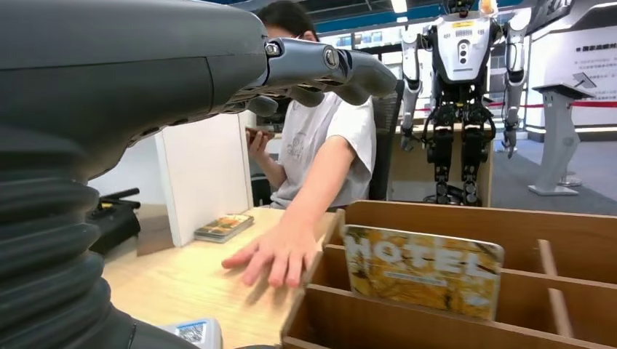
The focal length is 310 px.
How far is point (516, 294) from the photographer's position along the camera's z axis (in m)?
0.12

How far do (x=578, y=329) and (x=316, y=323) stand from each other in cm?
10.4

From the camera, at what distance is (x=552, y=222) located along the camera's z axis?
138 mm

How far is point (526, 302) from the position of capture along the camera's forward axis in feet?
0.41

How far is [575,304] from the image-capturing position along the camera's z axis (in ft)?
0.39

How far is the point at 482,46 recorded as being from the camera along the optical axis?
4.714 ft

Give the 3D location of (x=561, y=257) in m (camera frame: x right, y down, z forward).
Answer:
(0.112, 0.036, 0.139)

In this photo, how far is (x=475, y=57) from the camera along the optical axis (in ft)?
4.77

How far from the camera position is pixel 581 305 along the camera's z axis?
0.12 meters

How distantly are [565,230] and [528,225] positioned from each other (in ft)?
0.04

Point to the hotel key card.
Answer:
[422,267]

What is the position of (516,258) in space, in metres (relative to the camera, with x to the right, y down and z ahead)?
(0.097, 0.038, 0.146)

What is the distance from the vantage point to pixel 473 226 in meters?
0.15
